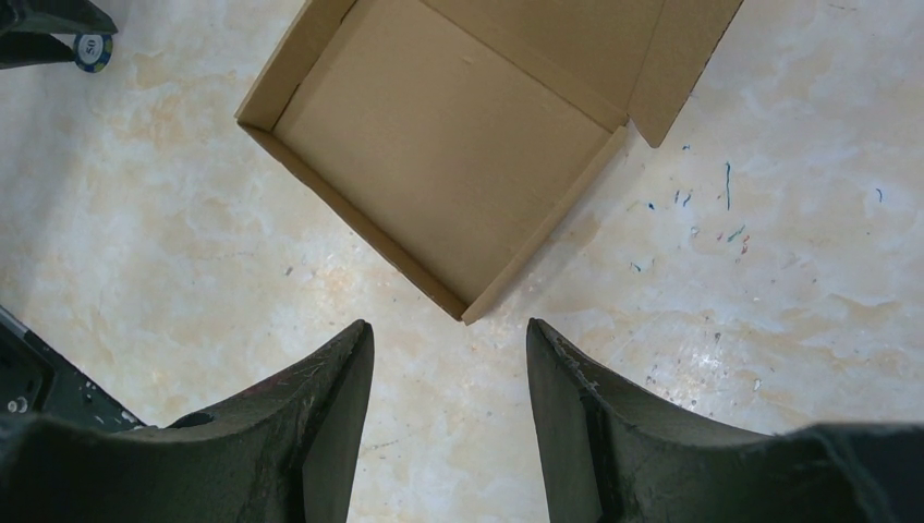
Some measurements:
gripper needs to avoid the blue poker chip @ column 90, row 44 — move left or right? right
From the camera's view, to reach the box @ column 440, row 109, which way must the blue poker chip @ column 90, row 44 travel horizontally? right
